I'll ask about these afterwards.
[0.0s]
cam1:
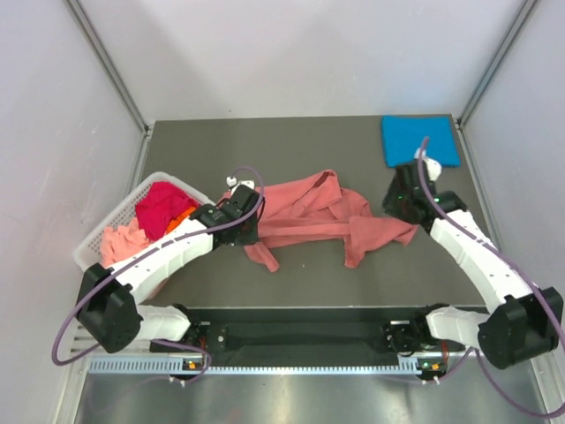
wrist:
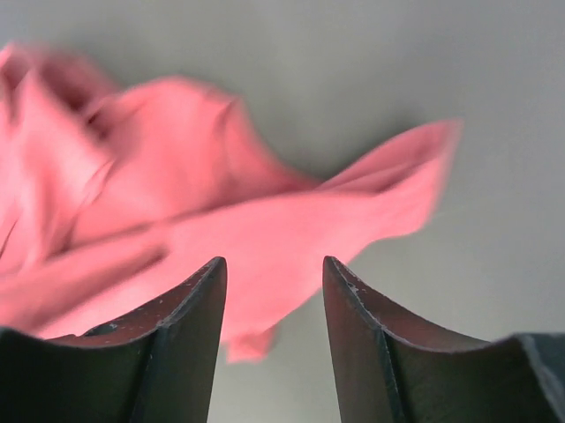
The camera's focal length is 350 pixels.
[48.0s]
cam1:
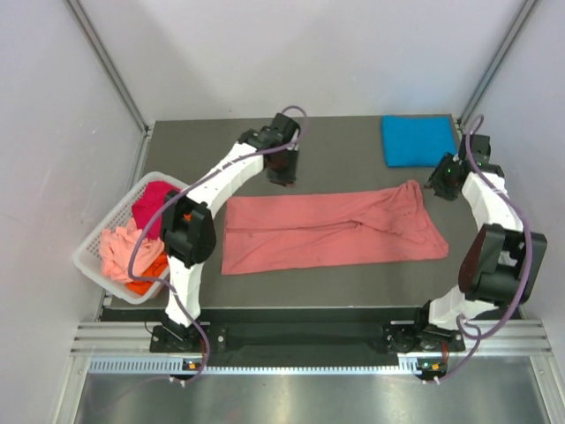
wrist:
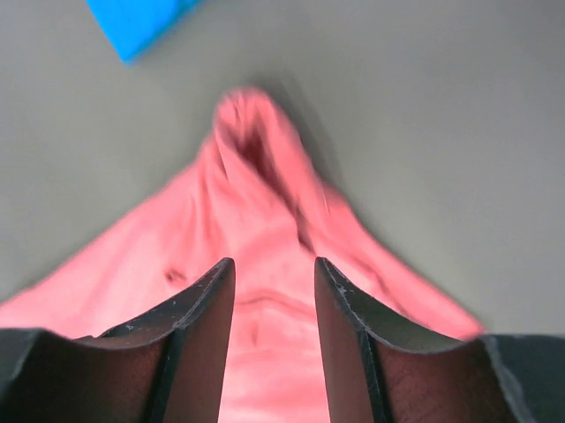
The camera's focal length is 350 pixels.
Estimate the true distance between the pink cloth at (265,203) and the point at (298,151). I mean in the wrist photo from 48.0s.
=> About 4 centimetres
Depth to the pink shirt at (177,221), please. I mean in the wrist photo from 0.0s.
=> About 28 centimetres
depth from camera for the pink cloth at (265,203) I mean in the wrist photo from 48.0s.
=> About 23 centimetres
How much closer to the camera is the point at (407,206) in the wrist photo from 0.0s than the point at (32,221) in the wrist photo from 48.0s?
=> 8 centimetres
